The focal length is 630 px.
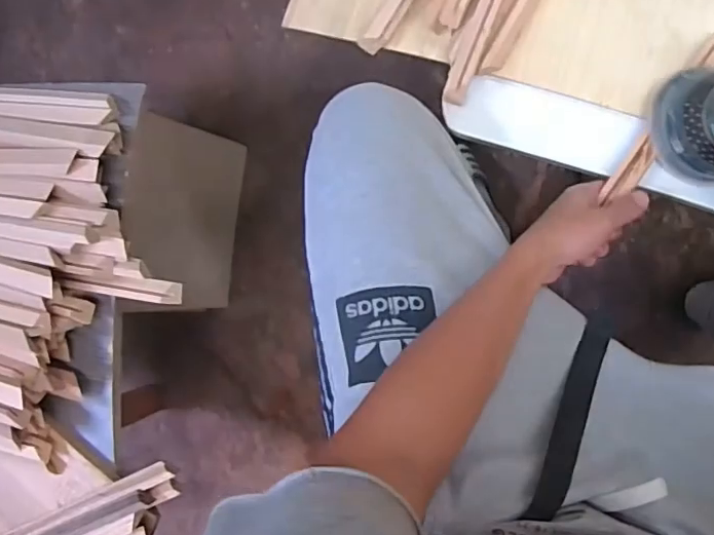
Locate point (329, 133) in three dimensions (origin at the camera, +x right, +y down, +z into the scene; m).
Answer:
(-0.029, -0.117, 0.559)

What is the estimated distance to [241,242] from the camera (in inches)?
44.67

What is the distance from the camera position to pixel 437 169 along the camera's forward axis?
53.3 centimetres

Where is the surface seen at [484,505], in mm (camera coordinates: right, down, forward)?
(85, 173, 431)

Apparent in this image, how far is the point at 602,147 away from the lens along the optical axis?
22.80 inches

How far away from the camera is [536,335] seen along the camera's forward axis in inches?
20.27

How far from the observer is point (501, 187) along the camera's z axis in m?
1.035

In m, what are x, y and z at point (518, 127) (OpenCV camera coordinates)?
(0.156, -0.140, 0.600)

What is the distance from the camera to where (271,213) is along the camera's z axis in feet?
3.658

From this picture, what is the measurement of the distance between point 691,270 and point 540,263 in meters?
0.596

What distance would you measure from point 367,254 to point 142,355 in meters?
0.752

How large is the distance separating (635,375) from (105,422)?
0.552 meters

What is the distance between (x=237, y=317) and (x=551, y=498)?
30.22 inches

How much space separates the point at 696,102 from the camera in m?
0.484

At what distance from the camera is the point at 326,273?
532 mm

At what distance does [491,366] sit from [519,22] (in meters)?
0.345

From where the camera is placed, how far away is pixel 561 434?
0.452 meters
